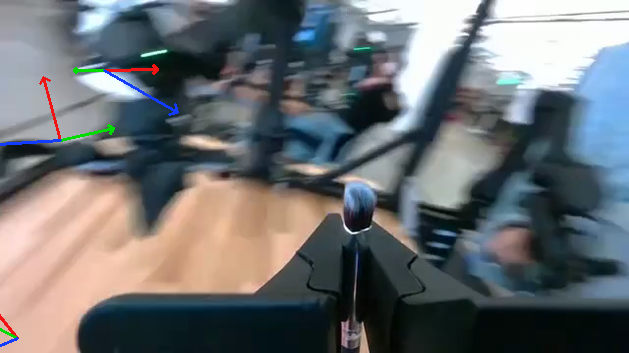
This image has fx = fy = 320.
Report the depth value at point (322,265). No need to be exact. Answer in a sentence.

From the lens, point (322,265) is about 0.07 meters away.

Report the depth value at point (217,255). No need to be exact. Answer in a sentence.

The range from the camera to point (217,255) is 0.49 meters.

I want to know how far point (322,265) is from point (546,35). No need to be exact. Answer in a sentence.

Point (546,35) lies at a distance from point (322,265) of about 3.30 meters.

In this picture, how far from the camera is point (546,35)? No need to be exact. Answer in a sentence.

The distance between the lens and point (546,35) is 2.53 meters.

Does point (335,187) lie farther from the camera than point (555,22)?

No

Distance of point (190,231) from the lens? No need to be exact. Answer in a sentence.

Point (190,231) sits 0.52 meters from the camera.

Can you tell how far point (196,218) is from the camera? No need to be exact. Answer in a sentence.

Point (196,218) lies at roughly 0.55 meters from the camera.

